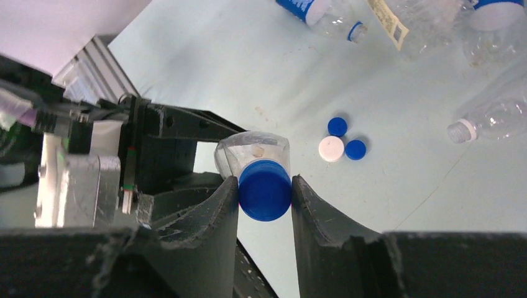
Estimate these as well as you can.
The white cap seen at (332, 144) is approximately 4 cm in width.
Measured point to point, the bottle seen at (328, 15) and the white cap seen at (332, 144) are 20 cm apart.
